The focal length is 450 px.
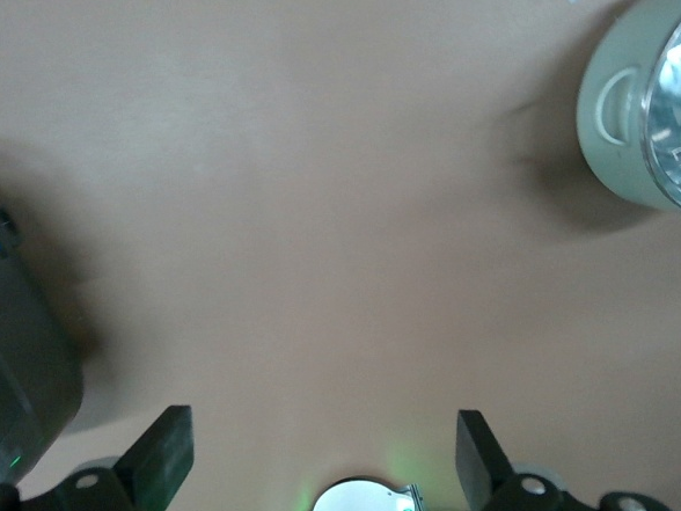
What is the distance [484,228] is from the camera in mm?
583

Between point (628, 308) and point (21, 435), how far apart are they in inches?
30.31

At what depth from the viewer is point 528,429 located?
0.680 metres

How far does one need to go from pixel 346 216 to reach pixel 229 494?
483 mm

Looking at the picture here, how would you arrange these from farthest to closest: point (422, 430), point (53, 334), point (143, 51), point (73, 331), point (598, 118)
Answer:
point (422, 430), point (73, 331), point (53, 334), point (143, 51), point (598, 118)

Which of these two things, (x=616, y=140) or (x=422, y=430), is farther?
(x=422, y=430)

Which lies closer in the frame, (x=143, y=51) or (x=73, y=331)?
(x=143, y=51)

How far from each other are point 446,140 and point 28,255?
1.795 ft

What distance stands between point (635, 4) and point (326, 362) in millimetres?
582

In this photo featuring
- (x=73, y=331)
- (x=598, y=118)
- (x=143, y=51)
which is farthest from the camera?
(x=73, y=331)

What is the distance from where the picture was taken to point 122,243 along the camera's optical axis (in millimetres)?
578

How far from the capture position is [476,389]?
0.656m

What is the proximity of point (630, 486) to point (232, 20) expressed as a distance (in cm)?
91.0

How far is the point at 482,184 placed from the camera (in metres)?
0.565

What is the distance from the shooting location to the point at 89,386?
63.9 centimetres

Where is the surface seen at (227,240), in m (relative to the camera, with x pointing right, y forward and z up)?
(-0.144, 0.580, 0.019)

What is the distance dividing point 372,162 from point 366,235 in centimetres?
9.3

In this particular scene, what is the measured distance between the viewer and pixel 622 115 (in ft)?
1.414

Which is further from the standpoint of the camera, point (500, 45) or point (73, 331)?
point (73, 331)

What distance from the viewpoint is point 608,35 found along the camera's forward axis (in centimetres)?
48.9

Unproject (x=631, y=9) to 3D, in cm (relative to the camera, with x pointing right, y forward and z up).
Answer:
(31.3, 47.4, 26.3)

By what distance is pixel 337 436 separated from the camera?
0.674 meters

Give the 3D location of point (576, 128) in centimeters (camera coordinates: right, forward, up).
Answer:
(29.2, 54.6, 15.7)
